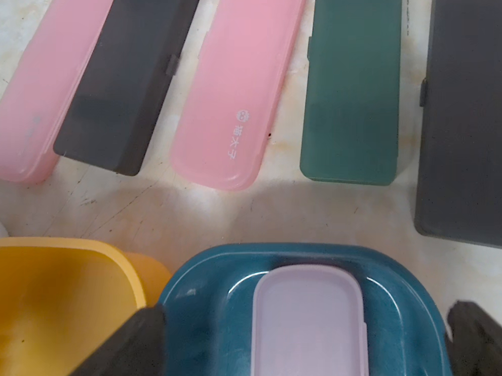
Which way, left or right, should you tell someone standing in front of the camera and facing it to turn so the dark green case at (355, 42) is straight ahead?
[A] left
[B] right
[A] left
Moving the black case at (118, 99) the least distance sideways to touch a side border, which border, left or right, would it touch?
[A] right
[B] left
[B] left
